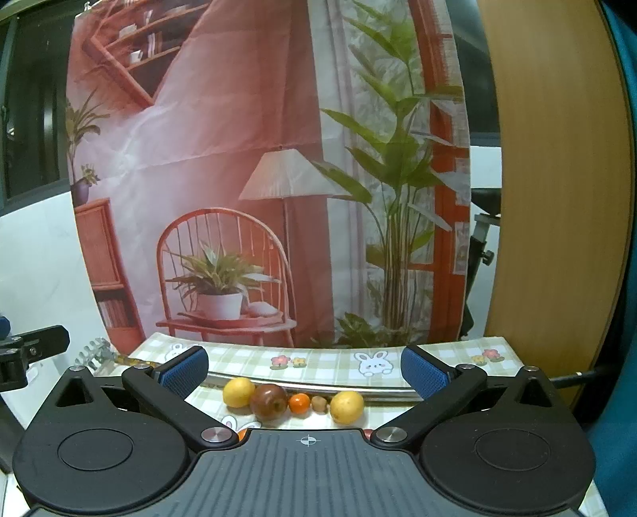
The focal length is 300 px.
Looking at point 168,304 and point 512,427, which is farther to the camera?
point 168,304

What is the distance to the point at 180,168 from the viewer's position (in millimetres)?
719

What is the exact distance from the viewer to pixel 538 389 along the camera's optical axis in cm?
6.7

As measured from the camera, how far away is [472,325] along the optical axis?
109.4cm

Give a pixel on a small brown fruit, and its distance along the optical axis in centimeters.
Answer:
(319,404), 47.4 centimeters

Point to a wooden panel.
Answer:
(557, 199)

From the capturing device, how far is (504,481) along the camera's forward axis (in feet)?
0.118

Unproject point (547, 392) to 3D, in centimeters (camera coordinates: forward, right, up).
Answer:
(6.2, 7.2, -3.4)

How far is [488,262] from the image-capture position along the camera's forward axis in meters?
0.901

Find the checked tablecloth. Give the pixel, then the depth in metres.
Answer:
(327,360), 0.623 metres

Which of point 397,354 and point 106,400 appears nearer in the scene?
point 106,400

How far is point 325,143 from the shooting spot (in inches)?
26.46

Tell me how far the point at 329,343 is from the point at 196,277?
0.443 metres

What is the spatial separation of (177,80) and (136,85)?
147 mm

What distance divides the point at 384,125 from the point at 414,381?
2.263ft

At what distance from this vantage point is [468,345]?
0.597m

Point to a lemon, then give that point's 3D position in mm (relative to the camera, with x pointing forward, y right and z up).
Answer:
(238, 393), at (478, -117, -196)

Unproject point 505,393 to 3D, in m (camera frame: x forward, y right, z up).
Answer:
(0.066, 0.057, -0.033)

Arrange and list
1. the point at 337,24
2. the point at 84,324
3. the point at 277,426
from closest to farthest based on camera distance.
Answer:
1. the point at 277,426
2. the point at 337,24
3. the point at 84,324

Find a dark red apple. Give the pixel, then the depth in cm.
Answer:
[269,402], 45.1 cm

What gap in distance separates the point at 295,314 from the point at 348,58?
71.4 centimetres

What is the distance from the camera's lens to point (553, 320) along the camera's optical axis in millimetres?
448
